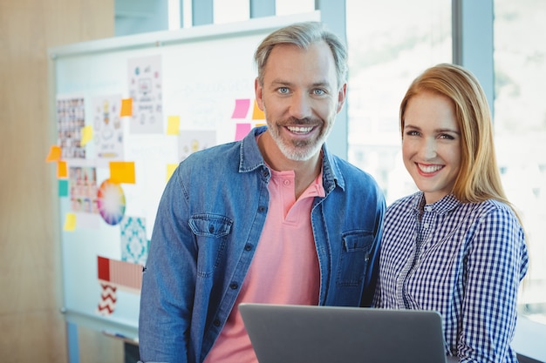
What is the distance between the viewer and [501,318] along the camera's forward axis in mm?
1368

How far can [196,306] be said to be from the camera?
70.6 inches

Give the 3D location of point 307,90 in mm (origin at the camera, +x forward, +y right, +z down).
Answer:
(1755, 95, -253)

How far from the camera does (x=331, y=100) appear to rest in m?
1.78

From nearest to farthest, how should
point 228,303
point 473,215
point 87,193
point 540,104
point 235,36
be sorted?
point 473,215, point 228,303, point 540,104, point 235,36, point 87,193

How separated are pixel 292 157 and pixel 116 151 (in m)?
1.76

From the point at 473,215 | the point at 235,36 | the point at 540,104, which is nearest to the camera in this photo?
the point at 473,215

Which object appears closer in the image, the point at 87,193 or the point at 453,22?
the point at 453,22

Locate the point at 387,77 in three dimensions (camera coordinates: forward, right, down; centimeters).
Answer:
(316, 57, -52)

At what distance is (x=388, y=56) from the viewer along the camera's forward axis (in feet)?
10.3

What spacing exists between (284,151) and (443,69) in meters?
0.50

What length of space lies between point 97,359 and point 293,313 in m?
2.91

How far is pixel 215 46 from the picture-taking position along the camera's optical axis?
113 inches

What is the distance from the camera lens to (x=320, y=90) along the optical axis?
5.81 feet

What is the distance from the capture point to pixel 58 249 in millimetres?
3824

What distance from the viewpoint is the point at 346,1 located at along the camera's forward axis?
3.01 meters

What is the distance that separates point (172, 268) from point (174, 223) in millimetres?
128

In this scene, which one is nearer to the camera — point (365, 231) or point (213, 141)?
point (365, 231)

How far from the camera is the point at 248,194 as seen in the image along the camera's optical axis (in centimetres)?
183

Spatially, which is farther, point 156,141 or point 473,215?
point 156,141

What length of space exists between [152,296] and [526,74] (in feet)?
4.87

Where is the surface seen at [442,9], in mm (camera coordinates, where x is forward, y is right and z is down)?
(2785, 743, -756)

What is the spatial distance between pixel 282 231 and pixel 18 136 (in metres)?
2.54
